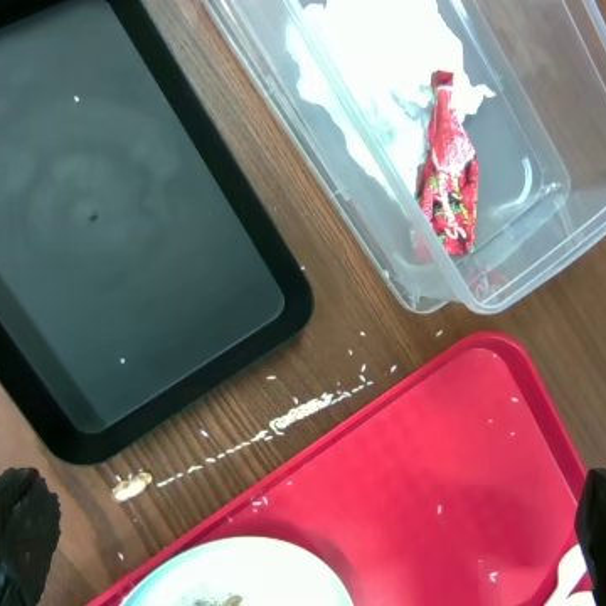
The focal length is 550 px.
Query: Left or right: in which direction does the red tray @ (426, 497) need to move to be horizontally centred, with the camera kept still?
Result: Left
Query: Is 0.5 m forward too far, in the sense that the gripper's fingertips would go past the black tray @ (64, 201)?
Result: Yep
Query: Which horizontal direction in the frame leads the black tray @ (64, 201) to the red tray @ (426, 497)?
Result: Right
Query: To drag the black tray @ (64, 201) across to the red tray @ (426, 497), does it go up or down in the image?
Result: Down
